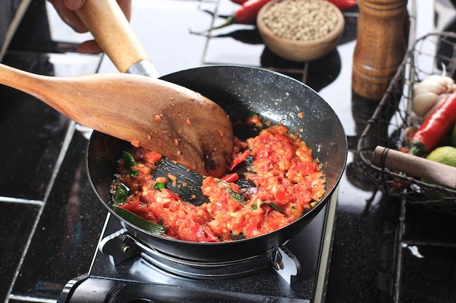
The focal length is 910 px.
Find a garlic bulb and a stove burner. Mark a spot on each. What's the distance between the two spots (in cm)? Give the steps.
Garlic bulb: pixel (431, 94), depth ≈ 86.0 cm
Stove burner: pixel (198, 269), depth ≈ 73.0 cm
Offset in the image plane ≈ 26.3 cm
Depth offset = 86.0 - 73.0 = 13.0 cm
Total distance = sqrt(offset in the image plane^2 + depth offset^2) = sqrt(26.3^2 + 13.0^2) = 29.3 cm
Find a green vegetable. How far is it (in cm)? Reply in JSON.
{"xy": [139, 221], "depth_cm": 72.4}
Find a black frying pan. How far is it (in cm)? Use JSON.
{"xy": [238, 100], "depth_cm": 85.1}
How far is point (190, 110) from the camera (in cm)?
76.4
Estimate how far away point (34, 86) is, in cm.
69.1
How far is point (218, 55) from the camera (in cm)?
102.2
